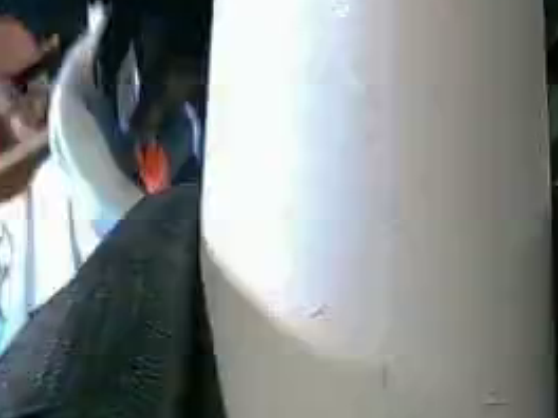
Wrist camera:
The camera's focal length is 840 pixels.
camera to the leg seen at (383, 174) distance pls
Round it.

about 8cm

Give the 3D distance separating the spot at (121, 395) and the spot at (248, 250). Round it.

about 2cm

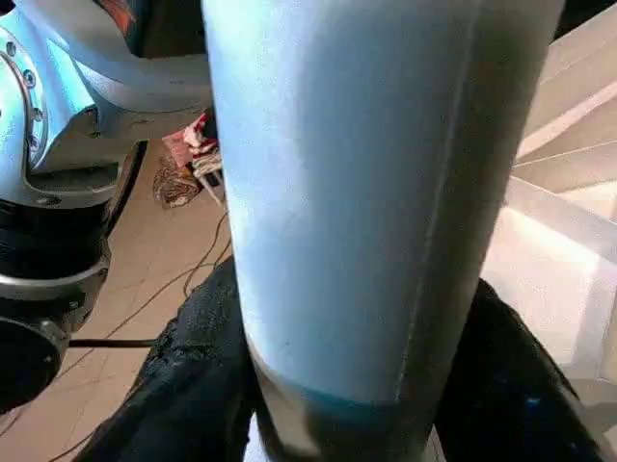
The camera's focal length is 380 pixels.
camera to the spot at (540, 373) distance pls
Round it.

about 6cm

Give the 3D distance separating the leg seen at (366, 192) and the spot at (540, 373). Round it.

about 4cm

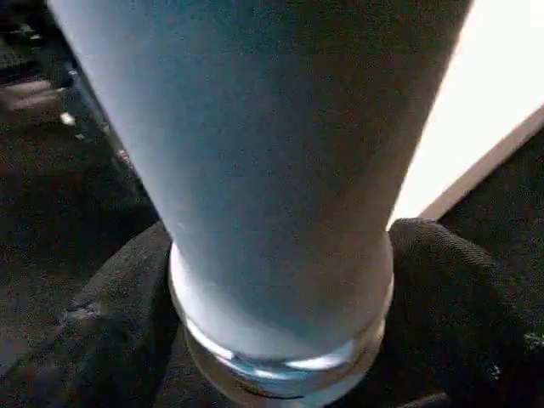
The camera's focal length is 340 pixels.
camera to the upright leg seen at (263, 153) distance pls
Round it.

about 4cm

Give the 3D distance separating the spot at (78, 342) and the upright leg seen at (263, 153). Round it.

about 5cm

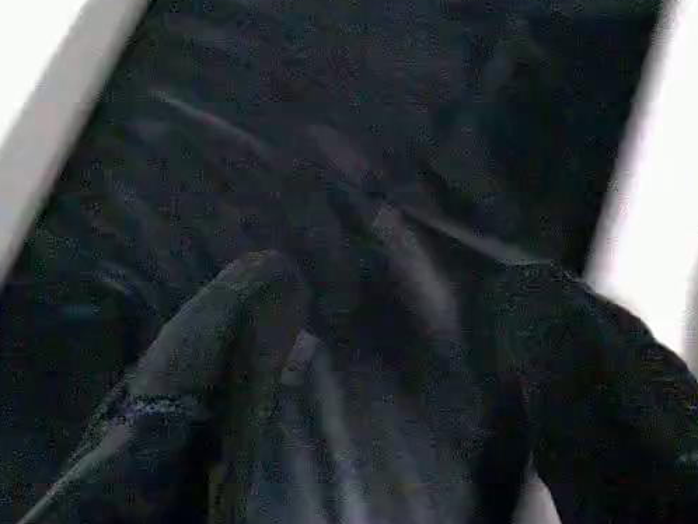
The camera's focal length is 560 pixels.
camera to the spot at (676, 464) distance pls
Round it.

about 6cm

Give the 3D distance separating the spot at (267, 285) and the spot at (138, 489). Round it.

about 4cm

